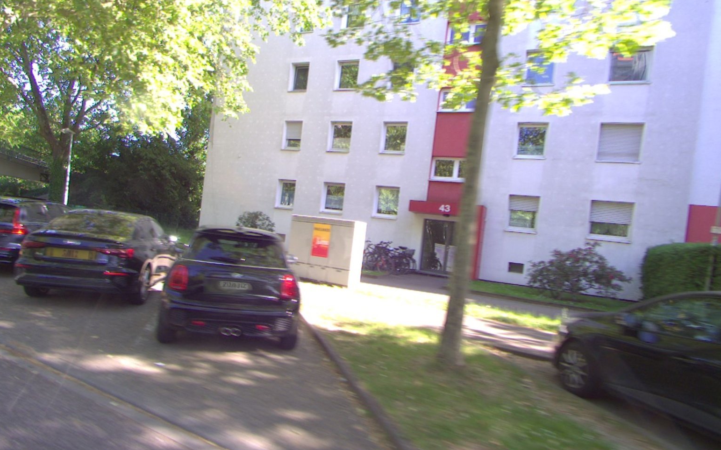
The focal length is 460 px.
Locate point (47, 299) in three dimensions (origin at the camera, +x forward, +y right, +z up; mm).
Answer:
(6875, -4834, -1111)

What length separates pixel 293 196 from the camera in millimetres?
22533

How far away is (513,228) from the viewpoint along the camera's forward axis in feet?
60.8

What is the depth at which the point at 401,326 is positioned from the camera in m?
7.57

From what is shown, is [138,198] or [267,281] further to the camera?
[138,198]

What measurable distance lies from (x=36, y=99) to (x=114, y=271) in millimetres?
29762

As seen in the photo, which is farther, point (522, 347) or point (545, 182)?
point (545, 182)

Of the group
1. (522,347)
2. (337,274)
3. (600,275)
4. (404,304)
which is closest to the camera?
(522,347)

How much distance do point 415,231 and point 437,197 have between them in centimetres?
163

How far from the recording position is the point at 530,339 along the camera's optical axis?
8039 millimetres

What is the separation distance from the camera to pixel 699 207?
16.3 m

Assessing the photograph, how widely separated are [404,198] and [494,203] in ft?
12.1

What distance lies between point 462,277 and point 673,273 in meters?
10.3

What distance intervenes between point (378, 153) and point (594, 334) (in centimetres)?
1604

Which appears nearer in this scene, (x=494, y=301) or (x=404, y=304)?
(x=404, y=304)

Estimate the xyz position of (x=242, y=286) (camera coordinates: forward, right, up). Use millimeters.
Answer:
(5236, -1359, -683)

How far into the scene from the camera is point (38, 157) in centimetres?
4005

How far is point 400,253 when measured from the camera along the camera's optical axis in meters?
19.7

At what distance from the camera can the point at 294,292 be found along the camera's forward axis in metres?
5.50

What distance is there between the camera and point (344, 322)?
7.54 metres

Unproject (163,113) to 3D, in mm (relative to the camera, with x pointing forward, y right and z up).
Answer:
(13209, -5671, 3080)

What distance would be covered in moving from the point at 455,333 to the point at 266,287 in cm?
217

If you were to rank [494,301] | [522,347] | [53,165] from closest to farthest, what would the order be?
1. [522,347]
2. [494,301]
3. [53,165]
